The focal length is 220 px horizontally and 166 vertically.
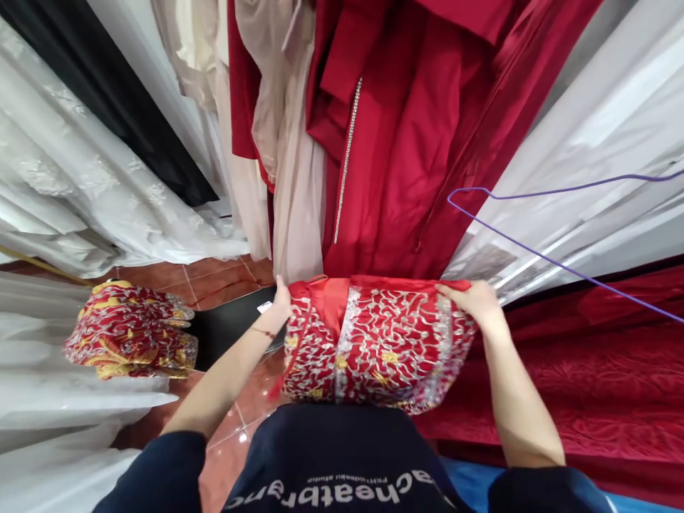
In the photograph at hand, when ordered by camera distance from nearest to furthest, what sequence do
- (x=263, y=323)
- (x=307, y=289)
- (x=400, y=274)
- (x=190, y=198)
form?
1. (x=263, y=323)
2. (x=307, y=289)
3. (x=400, y=274)
4. (x=190, y=198)

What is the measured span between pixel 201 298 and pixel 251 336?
1.489 metres

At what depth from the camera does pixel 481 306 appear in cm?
33.7

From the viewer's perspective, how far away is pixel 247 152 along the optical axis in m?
0.652

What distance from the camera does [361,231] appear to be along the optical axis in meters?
0.671

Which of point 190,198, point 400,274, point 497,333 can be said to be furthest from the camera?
point 190,198

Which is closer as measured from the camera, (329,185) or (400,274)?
(329,185)

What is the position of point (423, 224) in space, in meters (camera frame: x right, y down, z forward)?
(0.221, -0.114, 0.609)

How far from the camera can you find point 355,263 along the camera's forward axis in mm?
807

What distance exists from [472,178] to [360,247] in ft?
1.246

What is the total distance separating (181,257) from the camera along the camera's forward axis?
1775 mm

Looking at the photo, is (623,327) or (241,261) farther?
(241,261)

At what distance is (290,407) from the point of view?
48.8 cm

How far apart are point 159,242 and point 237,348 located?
172.2 centimetres

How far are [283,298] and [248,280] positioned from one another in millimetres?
1412

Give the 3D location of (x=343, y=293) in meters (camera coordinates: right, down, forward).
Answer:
(0.003, 0.116, 0.532)

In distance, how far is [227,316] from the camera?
1.052 m

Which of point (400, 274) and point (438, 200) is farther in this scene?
point (400, 274)

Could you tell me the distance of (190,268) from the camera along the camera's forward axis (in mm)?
1913

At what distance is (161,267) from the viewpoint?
1.900 metres

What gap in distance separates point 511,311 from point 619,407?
1.299 ft

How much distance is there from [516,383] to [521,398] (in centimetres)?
2.1

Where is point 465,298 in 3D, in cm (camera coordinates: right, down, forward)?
(19.6, 8.9, 35.4)
